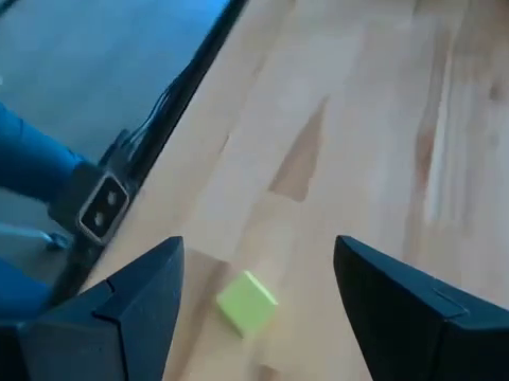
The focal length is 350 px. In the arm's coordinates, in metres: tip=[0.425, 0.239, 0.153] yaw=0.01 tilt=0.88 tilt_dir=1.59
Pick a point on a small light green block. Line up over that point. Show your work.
Small light green block: pixel (246, 301)
Going straight down, the gripper lands at: (248, 319)
Offset right in the picture ~ -0.002 m
Offset up in the picture ~ 0.011 m
Picture right, in the arm's axes = (cos(yaw), sin(yaw)) = (cos(0.01), sin(0.01)) = (1.000, 0.010)
Picture up, in the arm's axes = (-sin(yaw), cos(yaw)) = (-0.010, 1.000)
Move = offset right * picture right + offset up * picture up = -0.002 * (1.000, 0.010) + 0.011 * (-0.010, 1.000) = (-0.002, 0.011) m
New position = tip + move = (0.425, 0.239) + (-0.002, 0.011) = (0.423, 0.250) m
Length of the move = sqrt((-0.002)**2 + 0.011**2) = 0.011 m
Lined up before the move (within 0.02 m)? 0.011 < 0.02, so yes
